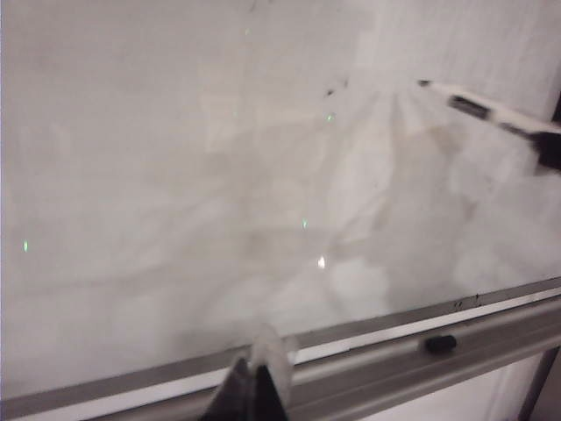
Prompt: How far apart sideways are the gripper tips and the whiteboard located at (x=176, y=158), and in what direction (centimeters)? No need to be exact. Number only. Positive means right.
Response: -7

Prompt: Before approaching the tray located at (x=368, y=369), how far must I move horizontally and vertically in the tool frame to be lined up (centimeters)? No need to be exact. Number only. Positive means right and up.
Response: (+9, -27)

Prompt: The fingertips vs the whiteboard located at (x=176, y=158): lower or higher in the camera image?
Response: lower

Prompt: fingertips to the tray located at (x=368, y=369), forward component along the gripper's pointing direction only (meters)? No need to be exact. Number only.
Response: 0.22

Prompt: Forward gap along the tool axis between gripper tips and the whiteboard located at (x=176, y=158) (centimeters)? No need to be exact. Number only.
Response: 19

